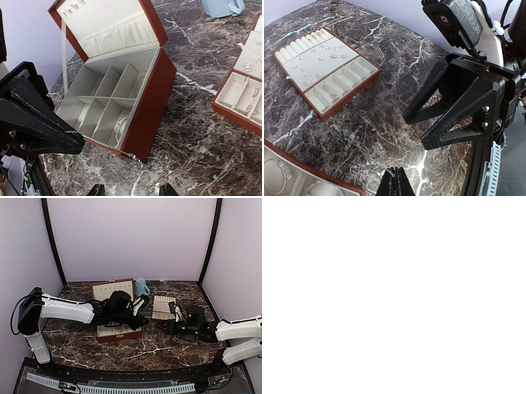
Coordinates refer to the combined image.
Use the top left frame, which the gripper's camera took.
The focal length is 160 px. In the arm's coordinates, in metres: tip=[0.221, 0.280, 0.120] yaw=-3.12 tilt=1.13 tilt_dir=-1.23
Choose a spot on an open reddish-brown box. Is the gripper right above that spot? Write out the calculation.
Open reddish-brown box: pixel (149, 96)
Going straight down, the gripper lands at: (183, 194)
Gap right in the picture ≈ -0.015 m
Gap up in the picture ≈ 0.128 m
Picture right, in the arm's axes = (cos(yaw), sin(yaw)) = (cos(-3.12), sin(-3.12)) = (-1.000, -0.022)
Picture up, in the arm's axes = (-sin(yaw), cos(yaw)) = (0.022, -1.000)
Move = gap right * picture right + gap up * picture up = -0.015 * (-1.000, -0.022) + 0.128 * (0.022, -1.000) = (0.018, -0.128) m
Goal = tip + move = (0.221, 0.280) + (0.018, -0.128) = (0.239, 0.152) m
Distance to move = sqrt(0.018^2 + (-0.128)^2) = 0.129 m
Lined up (within 0.02 m)? 0.129 >= 0.02, so no
